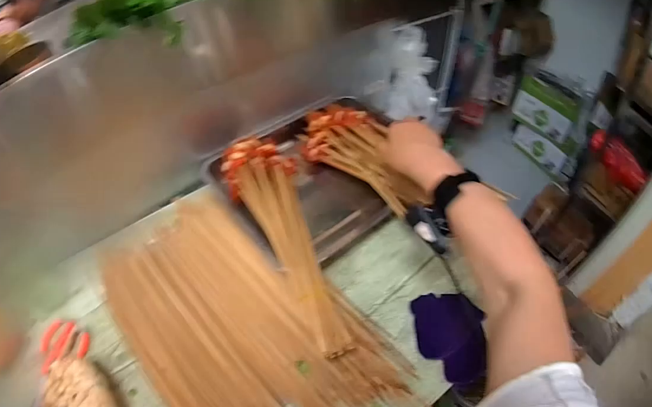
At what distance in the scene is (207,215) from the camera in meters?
0.577

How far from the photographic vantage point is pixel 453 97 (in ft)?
4.527

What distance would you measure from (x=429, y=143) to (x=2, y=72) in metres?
0.650

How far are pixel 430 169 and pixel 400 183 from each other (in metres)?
0.166

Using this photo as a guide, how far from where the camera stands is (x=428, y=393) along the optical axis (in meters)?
0.442

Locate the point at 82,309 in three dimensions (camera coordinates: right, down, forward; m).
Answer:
(-0.388, 0.183, 0.475)

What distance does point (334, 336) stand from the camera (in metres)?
0.404

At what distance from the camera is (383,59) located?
2.787 feet

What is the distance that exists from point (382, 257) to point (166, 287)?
0.351m

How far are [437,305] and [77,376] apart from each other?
53.2cm

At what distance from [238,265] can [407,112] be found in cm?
61.8

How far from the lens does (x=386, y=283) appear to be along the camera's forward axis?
55.2cm

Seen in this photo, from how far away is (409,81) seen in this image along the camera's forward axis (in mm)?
864

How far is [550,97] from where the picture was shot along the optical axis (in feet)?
5.823

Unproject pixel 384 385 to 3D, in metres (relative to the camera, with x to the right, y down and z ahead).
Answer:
(0.091, 0.245, 0.447)

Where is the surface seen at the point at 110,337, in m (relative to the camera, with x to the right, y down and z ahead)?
(-0.318, 0.214, 0.454)

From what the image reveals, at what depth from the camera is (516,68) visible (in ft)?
6.560
